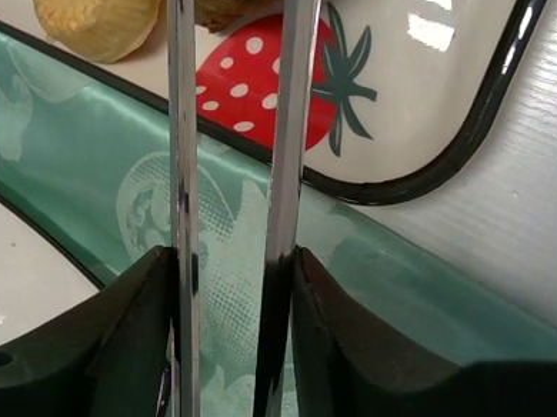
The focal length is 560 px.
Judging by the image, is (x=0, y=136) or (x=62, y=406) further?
(x=0, y=136)

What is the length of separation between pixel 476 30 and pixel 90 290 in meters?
0.217

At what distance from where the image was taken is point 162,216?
0.869 feet

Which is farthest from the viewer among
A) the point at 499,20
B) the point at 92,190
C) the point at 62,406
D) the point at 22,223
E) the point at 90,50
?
the point at 22,223

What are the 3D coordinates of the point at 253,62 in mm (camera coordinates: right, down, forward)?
(-11, -62, 235)

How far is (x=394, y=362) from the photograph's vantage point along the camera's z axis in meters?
0.076

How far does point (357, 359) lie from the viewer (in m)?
0.077

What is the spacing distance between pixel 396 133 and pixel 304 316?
116mm

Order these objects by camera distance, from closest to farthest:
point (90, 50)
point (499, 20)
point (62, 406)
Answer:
point (62, 406), point (499, 20), point (90, 50)

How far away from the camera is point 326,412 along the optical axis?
0.250 feet

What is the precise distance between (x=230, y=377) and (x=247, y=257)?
59 mm

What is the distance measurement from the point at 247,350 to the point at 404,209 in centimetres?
9.6

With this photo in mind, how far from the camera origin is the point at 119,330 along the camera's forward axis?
0.293 feet

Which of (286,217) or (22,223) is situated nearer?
(286,217)

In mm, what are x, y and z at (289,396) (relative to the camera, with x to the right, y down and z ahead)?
(4, 81, 242)

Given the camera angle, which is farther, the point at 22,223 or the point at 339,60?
the point at 22,223

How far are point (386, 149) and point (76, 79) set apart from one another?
168 mm

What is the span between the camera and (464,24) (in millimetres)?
188

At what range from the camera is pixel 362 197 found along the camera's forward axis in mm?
203

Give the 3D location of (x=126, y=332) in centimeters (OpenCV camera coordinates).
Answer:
(-2.5, 2.1, 9.3)

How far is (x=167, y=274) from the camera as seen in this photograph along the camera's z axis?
131 millimetres

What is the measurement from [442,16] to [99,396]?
16.9 cm

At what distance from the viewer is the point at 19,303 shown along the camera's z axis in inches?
12.90
